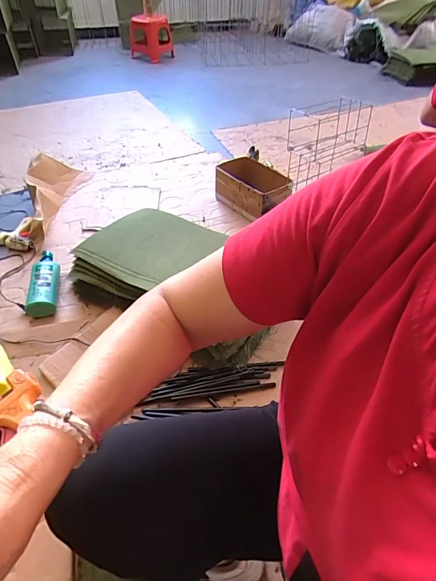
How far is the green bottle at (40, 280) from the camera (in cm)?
120.4
